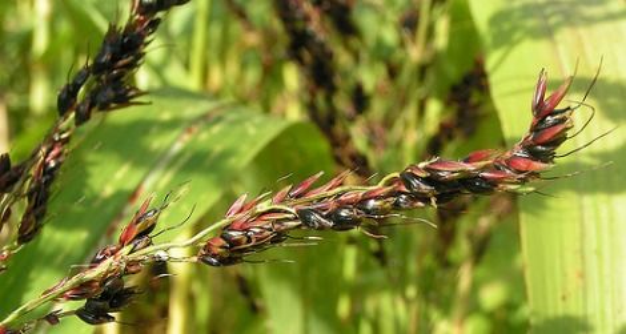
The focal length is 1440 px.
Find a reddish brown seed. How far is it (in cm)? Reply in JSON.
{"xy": [449, 165], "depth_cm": 17.8}
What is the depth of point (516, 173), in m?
0.175
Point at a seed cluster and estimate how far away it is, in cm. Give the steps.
Position in the image: (394, 188)
Opposite edges: (197, 254), (570, 127)
Apparent size = sqrt((570 - 197)**2 + (254 - 127)**2) = 394 px
Actual size ~ 4.9 cm
Distance = focal length * actual size / apparent size = 1440 * 4.9 / 394 = 17.9 cm
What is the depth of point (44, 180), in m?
0.217
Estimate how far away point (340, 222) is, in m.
0.178
